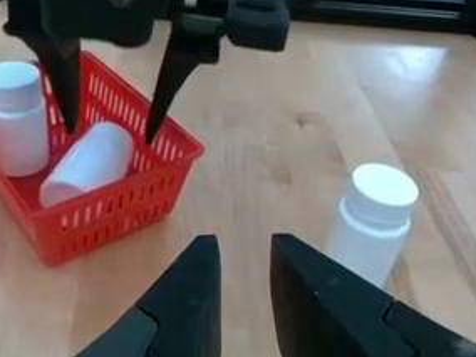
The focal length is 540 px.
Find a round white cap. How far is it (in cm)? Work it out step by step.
Position in the image: (381, 191)
Edges: (348, 185), (415, 202)
Size in the image = sqrt((415 - 348)^2 + (202 - 185)^2) = 69 px
Actual size: about 3.5 cm
Distance from the camera = focal length * actual size / size in the image = 540 * 3.5 / 69 = 27.4 cm
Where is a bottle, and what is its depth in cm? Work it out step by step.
Position in the image: (371, 232)
Edges: (337, 205), (406, 235)
Size in the image = sqrt((406 - 337)^2 + (235 - 205)^2) = 75 px
Actual size: about 3.9 cm
Distance from the camera = focal length * actual size / size in the image = 540 * 3.9 / 75 = 28.1 cm
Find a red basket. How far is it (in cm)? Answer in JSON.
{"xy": [69, 228], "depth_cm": 30.4}
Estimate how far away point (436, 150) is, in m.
0.451
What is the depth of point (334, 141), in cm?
44.8
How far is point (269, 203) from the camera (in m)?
0.379
